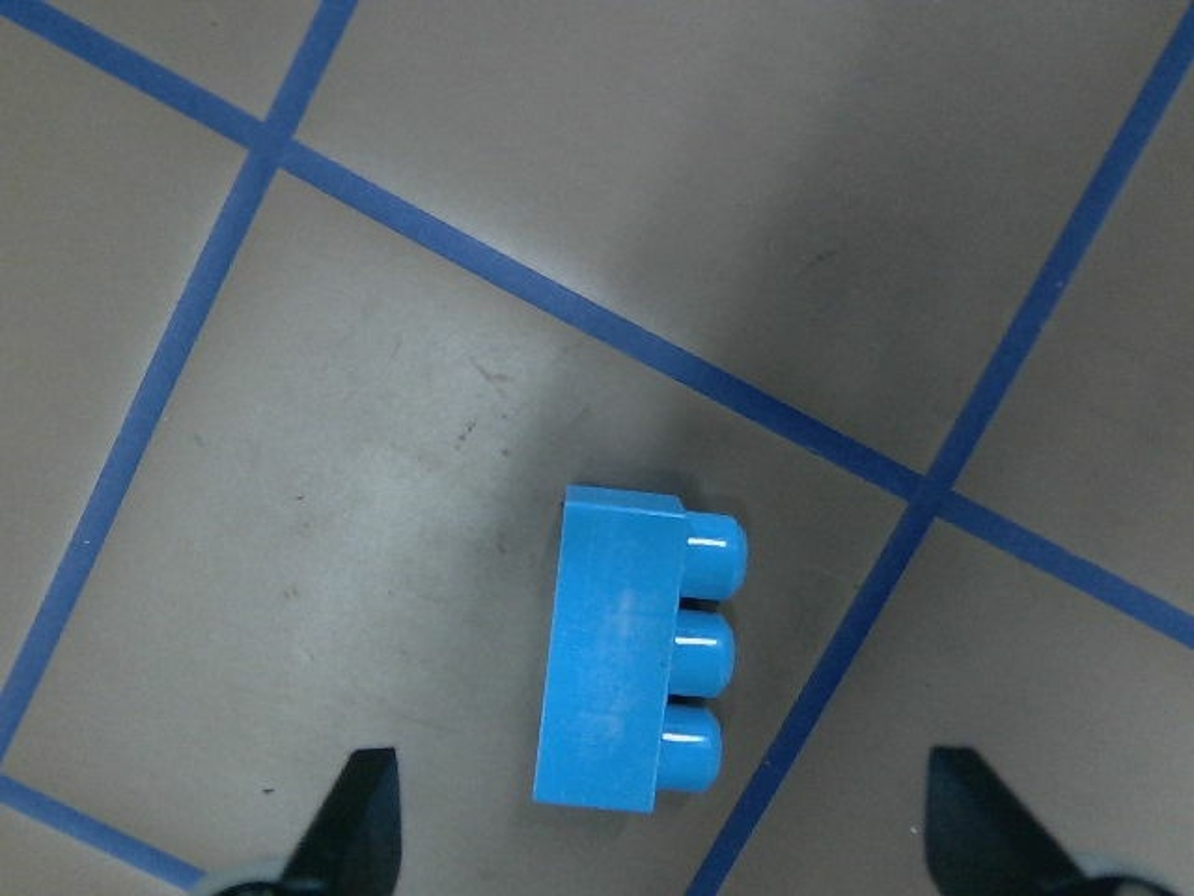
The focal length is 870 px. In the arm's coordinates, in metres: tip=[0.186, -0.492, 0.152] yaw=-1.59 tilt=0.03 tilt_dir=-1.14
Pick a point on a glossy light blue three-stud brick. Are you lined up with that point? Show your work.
Glossy light blue three-stud brick: pixel (627, 654)
Going straight down, the gripper lands at: (636, 609)
Offset right in the image ~ -0.003 m
Offset up in the image ~ -0.014 m
Image right, in the arm's axes = (cos(yaw), sin(yaw)) = (cos(-1.59), sin(-1.59)) = (-0.019, -1.000)
Image up, in the arm's axes = (-sin(yaw), cos(yaw)) = (1.000, -0.019)
Move = offset right * image right + offset up * image up = -0.003 * (-0.019, -1.000) + (-0.014) * (1.000, -0.019) = (-0.014, 0.003) m
Goal = tip + move = (0.186, -0.492) + (-0.014, 0.003) = (0.172, -0.489) m
Length of the move = sqrt((-0.014)**2 + 0.003**2) = 0.014 m
Lined up (within 0.02 m)? 0.014 < 0.02, so yes
